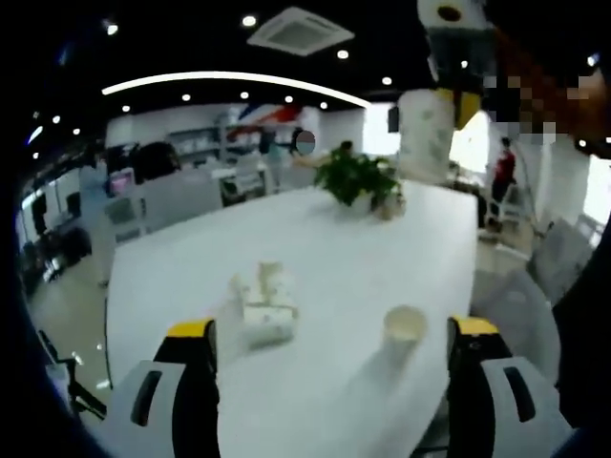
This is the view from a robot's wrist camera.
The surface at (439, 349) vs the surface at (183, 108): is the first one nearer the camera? Yes
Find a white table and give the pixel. (334, 248)
